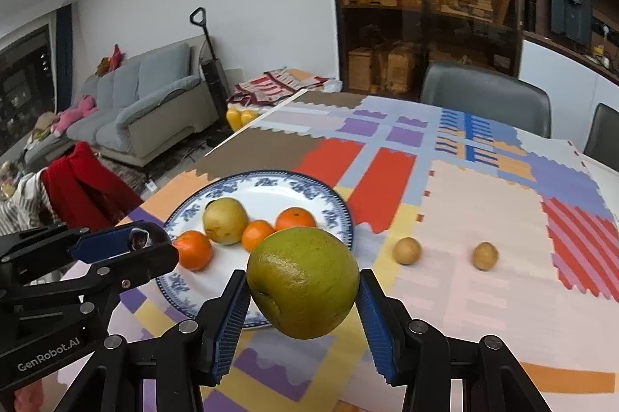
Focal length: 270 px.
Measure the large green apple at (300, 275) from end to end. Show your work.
True size ≈ 4.6 cm
Edges: (268, 236), (340, 324)
Size in the image = √((340 − 268)² + (324 − 236)²) = 114 px
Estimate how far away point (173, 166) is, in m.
1.874
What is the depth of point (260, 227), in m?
0.253
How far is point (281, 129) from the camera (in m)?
0.489
